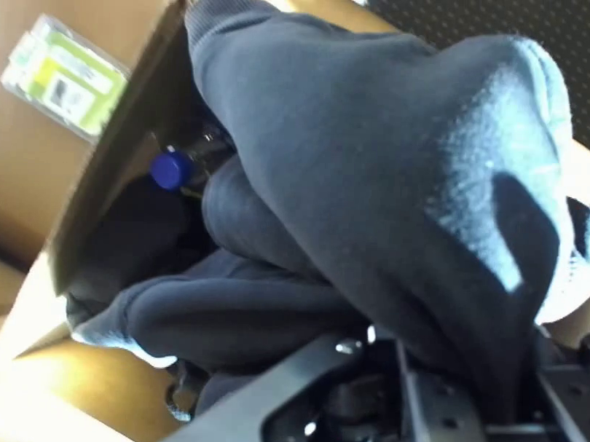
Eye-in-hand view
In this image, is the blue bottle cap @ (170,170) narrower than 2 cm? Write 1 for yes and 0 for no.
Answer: 0
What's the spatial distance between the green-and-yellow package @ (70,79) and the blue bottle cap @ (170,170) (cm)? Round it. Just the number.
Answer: 27
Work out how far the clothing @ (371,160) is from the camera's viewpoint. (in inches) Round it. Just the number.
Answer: 4
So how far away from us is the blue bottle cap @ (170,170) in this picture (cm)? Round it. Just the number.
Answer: 45
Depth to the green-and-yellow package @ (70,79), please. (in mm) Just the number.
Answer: 610
